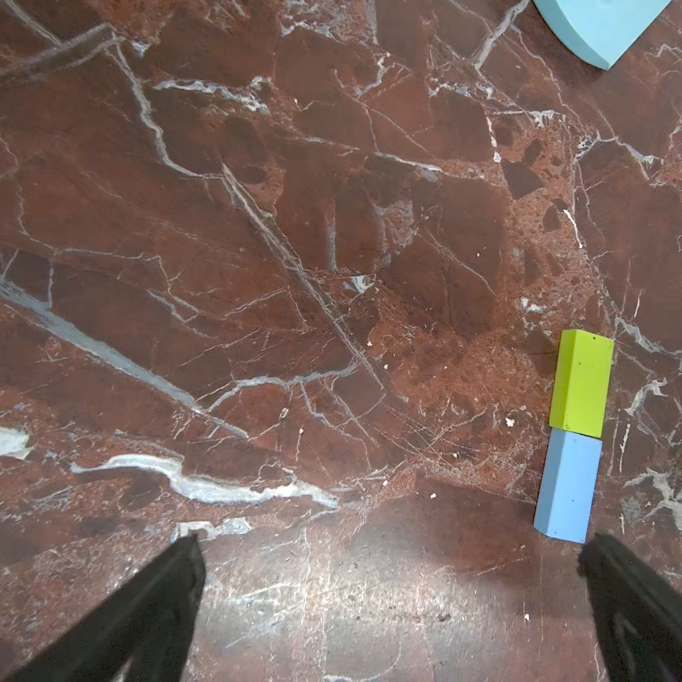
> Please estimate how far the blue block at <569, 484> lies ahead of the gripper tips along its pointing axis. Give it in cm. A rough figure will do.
11 centimetres
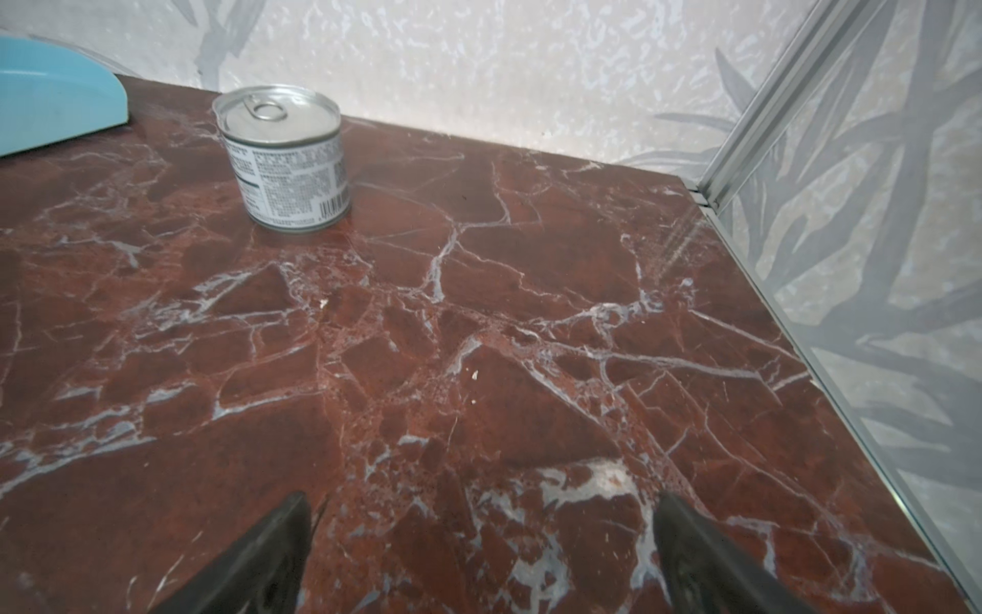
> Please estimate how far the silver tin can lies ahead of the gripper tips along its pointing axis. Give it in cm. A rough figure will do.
16 centimetres
